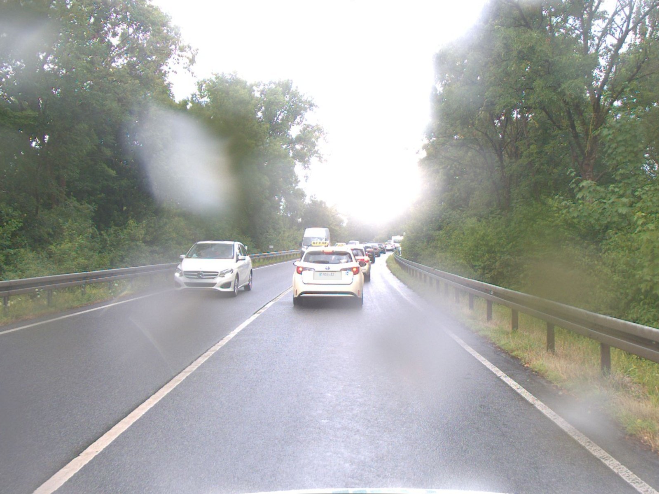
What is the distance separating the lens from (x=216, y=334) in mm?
11190

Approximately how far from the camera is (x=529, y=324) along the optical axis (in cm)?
1296

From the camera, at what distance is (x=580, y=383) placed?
701 centimetres

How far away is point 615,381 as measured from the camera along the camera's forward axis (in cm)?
703

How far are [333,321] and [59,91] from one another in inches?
497

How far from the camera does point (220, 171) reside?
4765cm

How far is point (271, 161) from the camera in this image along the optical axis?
59.6 metres

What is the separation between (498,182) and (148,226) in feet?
56.7

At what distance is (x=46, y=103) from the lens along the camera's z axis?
2282cm

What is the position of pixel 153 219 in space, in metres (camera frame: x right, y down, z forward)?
(-8.69, -1.30, 33.02)

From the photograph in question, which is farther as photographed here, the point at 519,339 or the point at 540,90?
the point at 540,90

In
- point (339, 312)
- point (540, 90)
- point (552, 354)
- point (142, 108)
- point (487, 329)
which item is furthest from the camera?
point (142, 108)

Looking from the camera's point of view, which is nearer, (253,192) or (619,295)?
(619,295)

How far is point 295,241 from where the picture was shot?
78916mm

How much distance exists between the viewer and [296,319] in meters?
13.6

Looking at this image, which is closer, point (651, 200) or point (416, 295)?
point (651, 200)

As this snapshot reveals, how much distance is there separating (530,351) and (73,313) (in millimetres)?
9784

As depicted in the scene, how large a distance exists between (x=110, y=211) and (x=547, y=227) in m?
21.0

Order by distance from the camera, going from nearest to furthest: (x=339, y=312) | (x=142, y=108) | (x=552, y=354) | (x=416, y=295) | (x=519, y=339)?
(x=552, y=354) < (x=519, y=339) < (x=339, y=312) < (x=416, y=295) < (x=142, y=108)

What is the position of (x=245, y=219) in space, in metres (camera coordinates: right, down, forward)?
(-7.29, -2.28, 57.71)

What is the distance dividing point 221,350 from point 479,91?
12.8 metres

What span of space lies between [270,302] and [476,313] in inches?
227

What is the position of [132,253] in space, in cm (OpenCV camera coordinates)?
(-871, 26, 2967)
